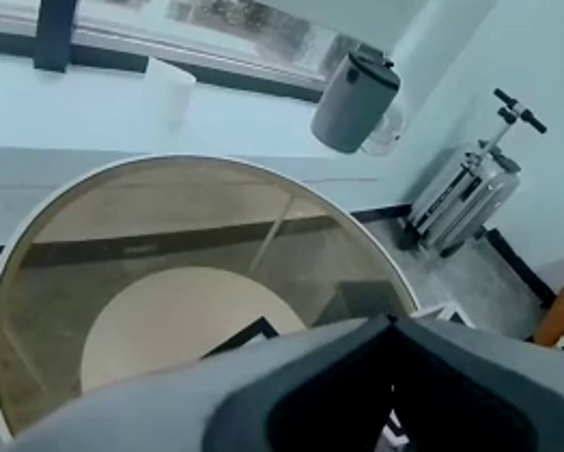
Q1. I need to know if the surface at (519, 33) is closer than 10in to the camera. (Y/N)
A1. N

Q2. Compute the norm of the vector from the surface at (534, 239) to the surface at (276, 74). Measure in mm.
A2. Best guess: 1718mm.

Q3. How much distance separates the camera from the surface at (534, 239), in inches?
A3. The camera is 61.2in from the surface at (534, 239).

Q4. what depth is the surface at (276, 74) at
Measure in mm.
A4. Estimated at 1032mm.

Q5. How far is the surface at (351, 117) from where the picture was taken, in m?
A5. Its depth is about 0.892m.

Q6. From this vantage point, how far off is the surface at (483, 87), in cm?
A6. Close to 98.6cm.

